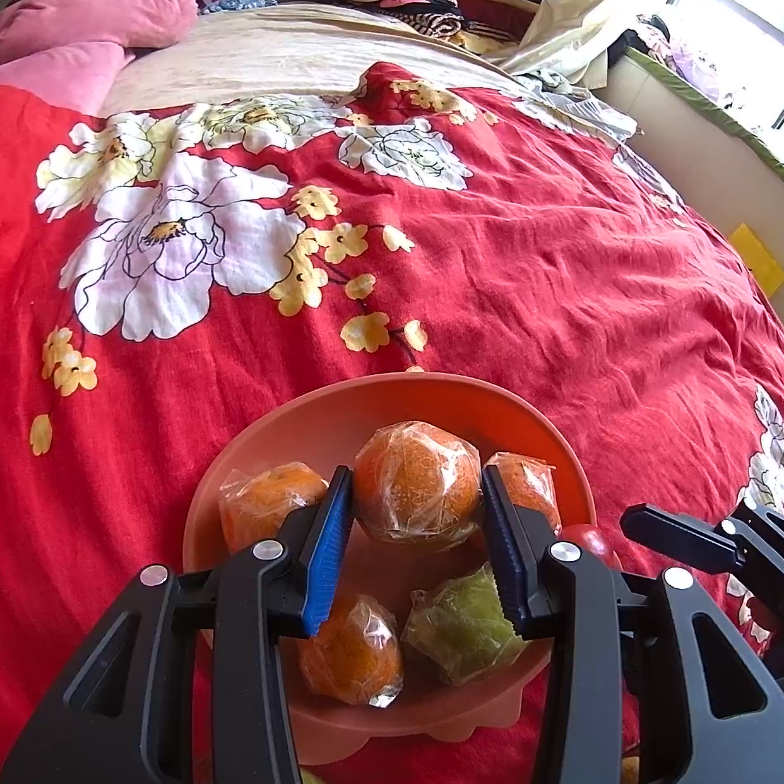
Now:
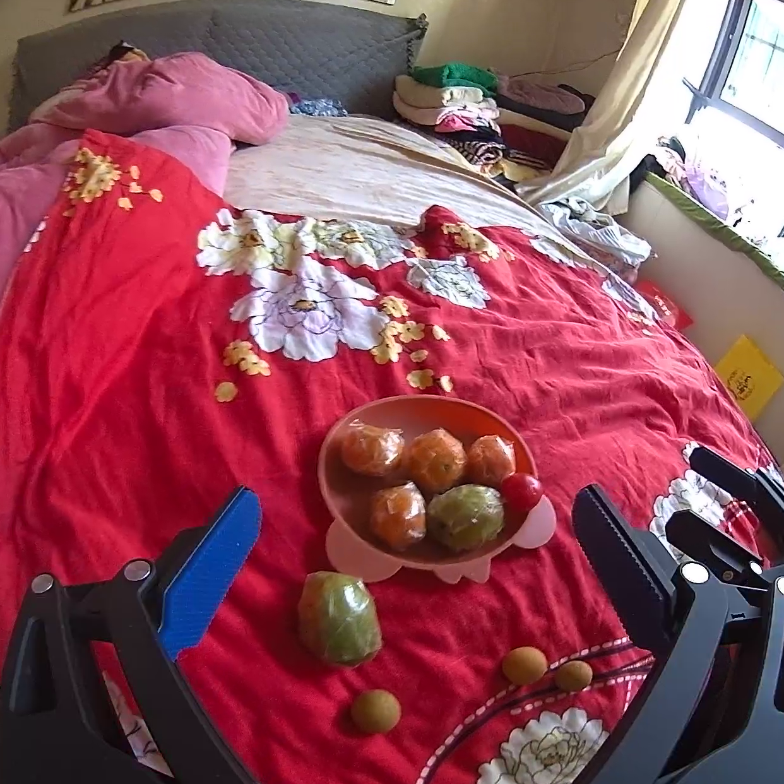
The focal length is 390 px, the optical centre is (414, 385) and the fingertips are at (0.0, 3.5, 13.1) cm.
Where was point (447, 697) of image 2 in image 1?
out of view
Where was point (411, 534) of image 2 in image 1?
[377, 701]
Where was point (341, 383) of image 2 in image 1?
[217, 372]
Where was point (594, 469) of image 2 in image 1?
[668, 463]
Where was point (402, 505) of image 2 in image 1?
[350, 666]
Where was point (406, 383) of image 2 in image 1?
[340, 346]
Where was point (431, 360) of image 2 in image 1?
[383, 292]
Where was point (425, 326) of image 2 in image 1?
[369, 228]
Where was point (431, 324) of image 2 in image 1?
[379, 223]
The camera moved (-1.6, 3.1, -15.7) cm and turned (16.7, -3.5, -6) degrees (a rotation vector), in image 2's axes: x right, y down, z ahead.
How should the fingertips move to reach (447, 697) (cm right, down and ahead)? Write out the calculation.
Match in image 1: out of view, so can't triangulate
Estimated depth ≈ 16.9 cm
Right of the camera ≈ 1.9 cm
Down from the camera ≈ 17.8 cm
Offset = (right, down, depth) − fingertips = (1.9, 17.8, 16.9) − (0.0, 3.5, 13.1) = (1.9, 14.3, 3.8) cm
Between the fingers? no
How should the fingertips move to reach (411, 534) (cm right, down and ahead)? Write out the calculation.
Match in image 1: (377, 701)
Lens distortion: too large to triangulate
Estimated depth ≈ 21.8 cm
Right of the camera ≈ -0.1 cm
Down from the camera ≈ 8.8 cm
Offset = (right, down, depth) − fingertips = (-0.1, 8.8, 21.8) − (0.0, 3.5, 13.1) = (-0.1, 5.3, 8.7) cm
Between the fingers? no
